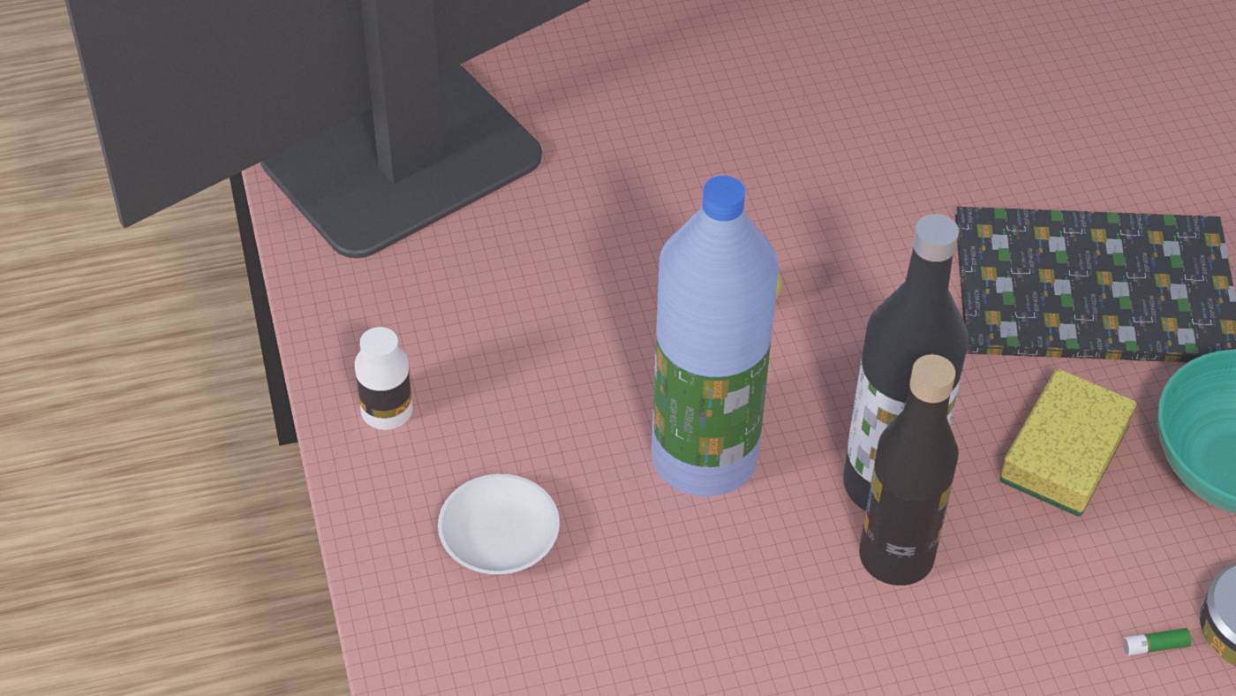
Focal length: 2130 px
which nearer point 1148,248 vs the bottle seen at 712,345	the bottle seen at 712,345
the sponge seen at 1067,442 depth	5.6 feet
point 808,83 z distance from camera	6.6 feet
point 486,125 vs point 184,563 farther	point 184,563
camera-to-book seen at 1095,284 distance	6.1 feet
